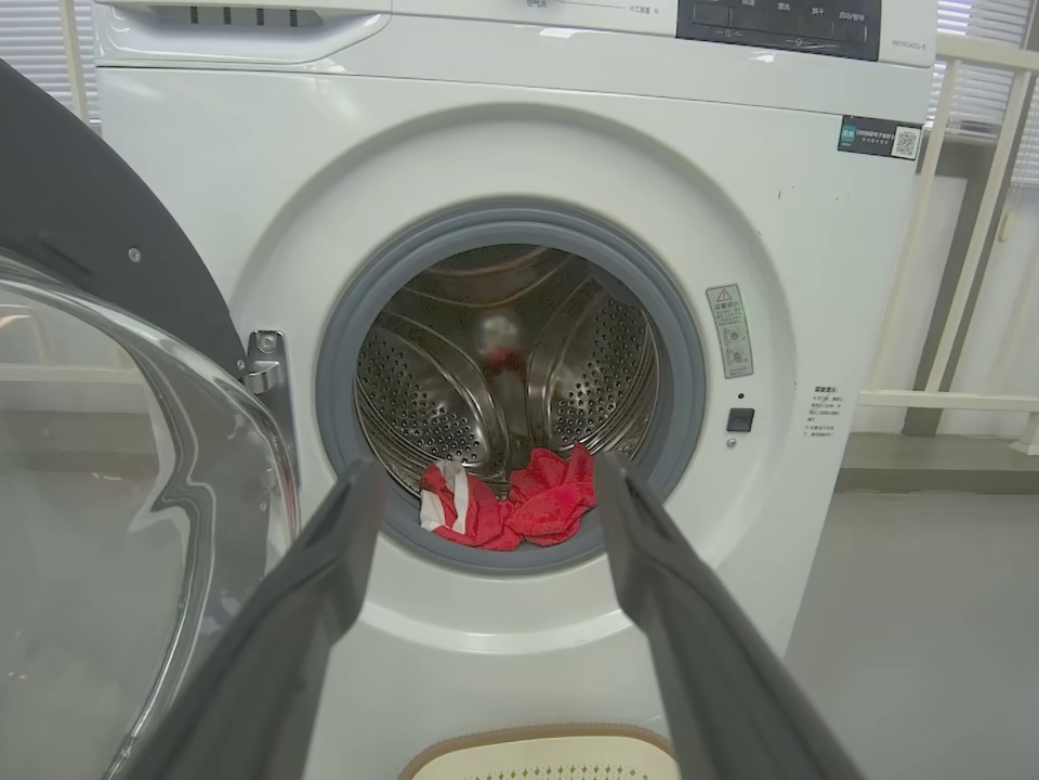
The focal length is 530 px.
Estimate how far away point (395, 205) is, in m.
0.40
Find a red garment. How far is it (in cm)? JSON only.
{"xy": [536, 516], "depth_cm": 53.0}
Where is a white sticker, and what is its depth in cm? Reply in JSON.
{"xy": [724, 296], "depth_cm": 43.5}
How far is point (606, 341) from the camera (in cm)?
82.0
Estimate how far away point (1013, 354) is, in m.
1.49
